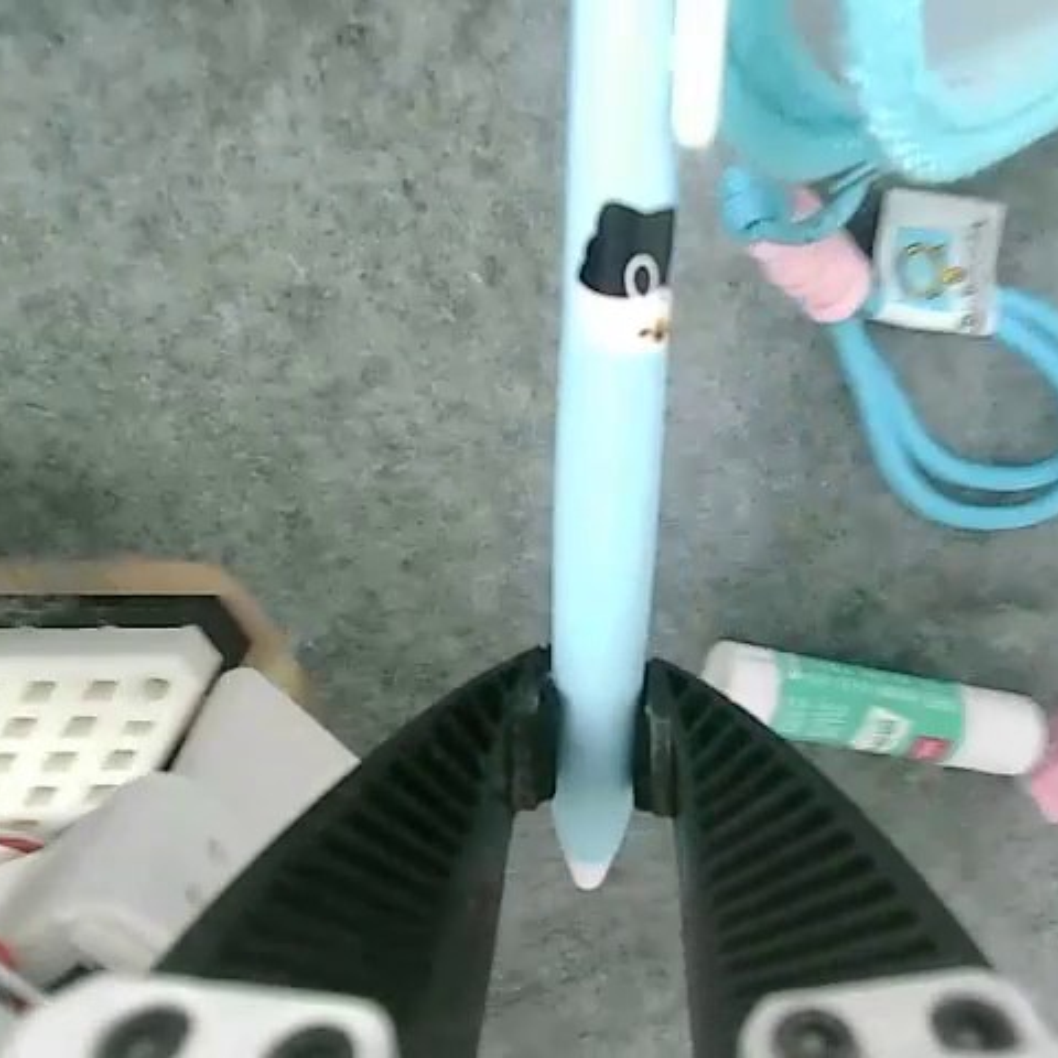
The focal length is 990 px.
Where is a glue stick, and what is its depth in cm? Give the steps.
Location: (812, 699)
Edge pixels: (867, 750), (881, 670)
Size in pixels = sqrt((881 - 867)**2 + (750 - 670)**2) = 81 px
Physical size ~ 1.8 cm
Distance = focal length * physical size / size in pixels = 990 * 1.8 / 81 = 22.0 cm
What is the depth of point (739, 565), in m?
0.227
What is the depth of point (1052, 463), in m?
0.233
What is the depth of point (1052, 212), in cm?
21.8
